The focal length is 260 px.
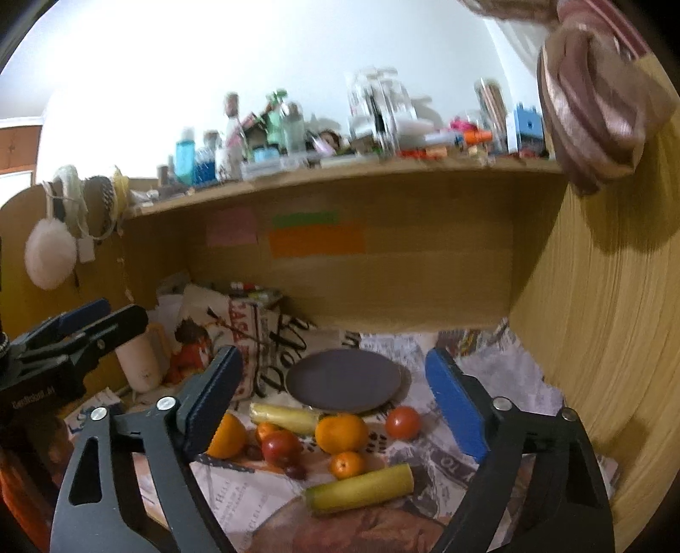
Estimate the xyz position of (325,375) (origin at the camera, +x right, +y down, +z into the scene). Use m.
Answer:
(-0.013, 0.168, 0.451)

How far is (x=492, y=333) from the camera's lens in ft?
1.587

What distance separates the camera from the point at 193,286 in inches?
19.99

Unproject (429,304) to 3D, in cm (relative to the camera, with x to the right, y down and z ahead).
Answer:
(20.1, 4.7, 52.0)

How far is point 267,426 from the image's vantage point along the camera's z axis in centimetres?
29.7

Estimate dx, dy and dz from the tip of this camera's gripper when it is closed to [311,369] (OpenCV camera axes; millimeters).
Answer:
(-41, 126, 338)

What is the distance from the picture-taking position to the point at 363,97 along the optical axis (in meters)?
0.396

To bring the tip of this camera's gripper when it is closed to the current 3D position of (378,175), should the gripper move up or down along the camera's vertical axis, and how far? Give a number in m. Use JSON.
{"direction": "up", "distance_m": 0.166}

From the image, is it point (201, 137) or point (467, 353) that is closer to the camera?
point (467, 353)

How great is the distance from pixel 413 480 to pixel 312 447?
142 mm

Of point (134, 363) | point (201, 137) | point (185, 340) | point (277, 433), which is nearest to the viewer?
point (277, 433)

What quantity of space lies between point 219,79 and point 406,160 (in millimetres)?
599

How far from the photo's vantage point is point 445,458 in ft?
0.784

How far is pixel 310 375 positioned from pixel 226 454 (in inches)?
8.77

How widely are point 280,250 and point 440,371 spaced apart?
0.506 metres

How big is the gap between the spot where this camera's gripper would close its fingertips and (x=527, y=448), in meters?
0.099

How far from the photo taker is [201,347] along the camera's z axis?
1.583 feet

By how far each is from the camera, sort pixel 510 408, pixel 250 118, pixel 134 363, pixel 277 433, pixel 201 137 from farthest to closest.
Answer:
pixel 201 137 > pixel 250 118 > pixel 134 363 > pixel 277 433 > pixel 510 408

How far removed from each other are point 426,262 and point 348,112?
0.352 meters

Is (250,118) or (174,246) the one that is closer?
(250,118)

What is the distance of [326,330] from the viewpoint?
20.84 inches

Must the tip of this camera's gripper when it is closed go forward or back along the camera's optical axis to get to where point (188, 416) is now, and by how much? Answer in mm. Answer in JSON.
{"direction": "back", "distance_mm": 64}

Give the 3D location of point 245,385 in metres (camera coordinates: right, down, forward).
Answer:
(-0.159, 0.188, 0.434)

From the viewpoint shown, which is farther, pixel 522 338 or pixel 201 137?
pixel 201 137

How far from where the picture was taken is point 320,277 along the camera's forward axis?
562mm

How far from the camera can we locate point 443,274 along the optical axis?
1.632ft

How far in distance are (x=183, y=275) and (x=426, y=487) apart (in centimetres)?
68.4
